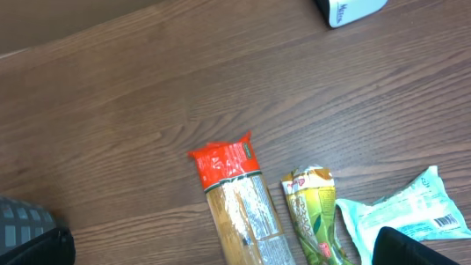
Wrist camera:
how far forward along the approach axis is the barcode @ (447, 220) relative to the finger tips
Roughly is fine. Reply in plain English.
175 millimeters more.
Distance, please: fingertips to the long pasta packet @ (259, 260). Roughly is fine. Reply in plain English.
Distance is 267 millimeters.
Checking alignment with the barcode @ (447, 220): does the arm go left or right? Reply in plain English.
The answer is right.
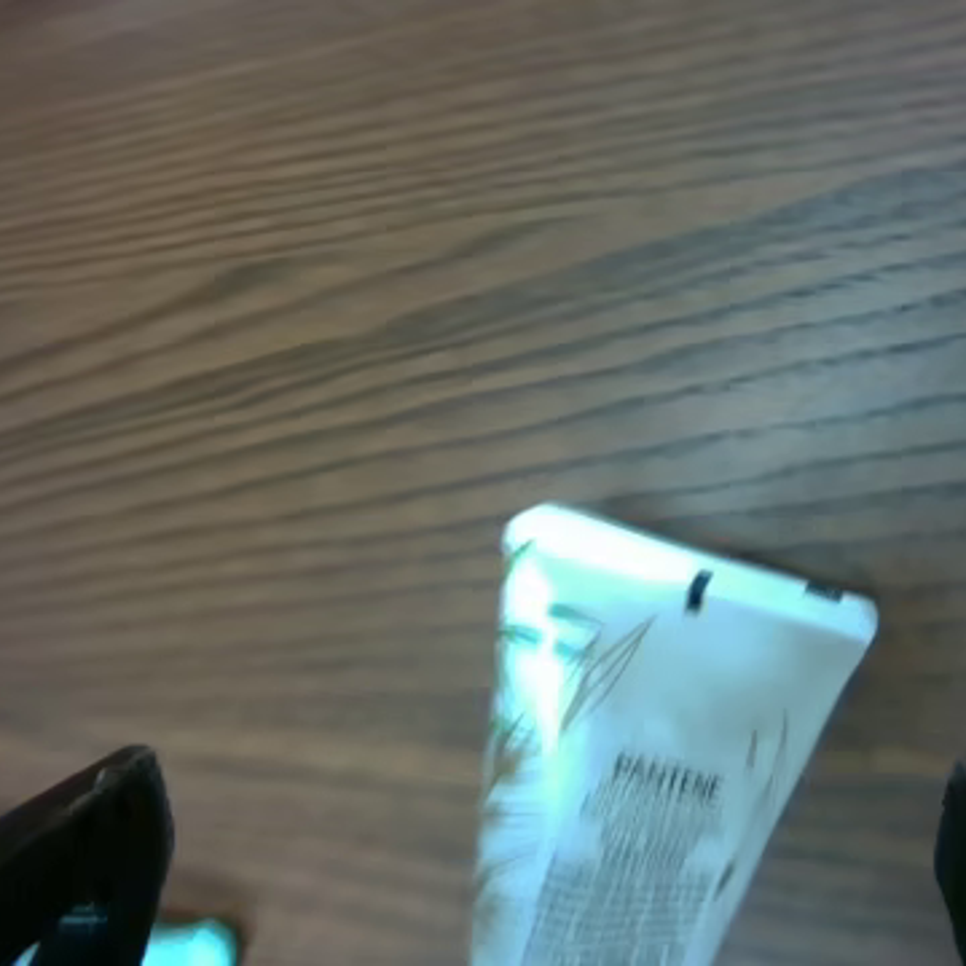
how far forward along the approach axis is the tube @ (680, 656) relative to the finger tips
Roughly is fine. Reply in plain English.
59 millimeters more.
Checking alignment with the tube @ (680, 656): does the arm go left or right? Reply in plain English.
The answer is right.
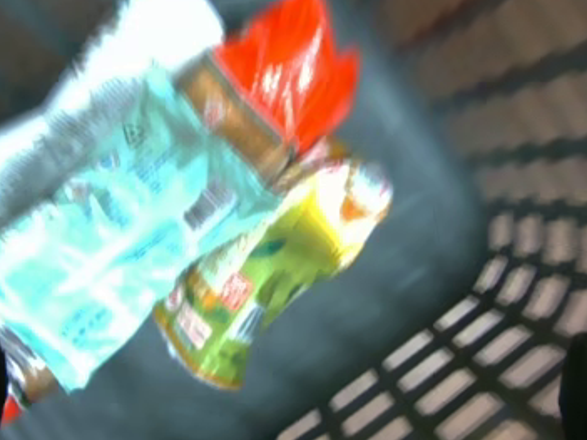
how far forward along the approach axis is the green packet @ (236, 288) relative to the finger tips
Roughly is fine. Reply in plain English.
134 millimeters more.
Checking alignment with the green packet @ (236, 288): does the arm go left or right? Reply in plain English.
The answer is left.
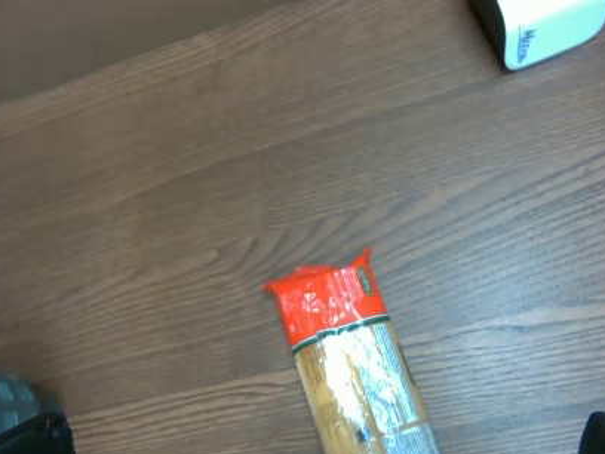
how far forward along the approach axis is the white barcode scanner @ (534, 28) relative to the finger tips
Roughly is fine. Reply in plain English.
367 millimeters more.
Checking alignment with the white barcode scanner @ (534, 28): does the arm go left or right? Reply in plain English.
The answer is right.
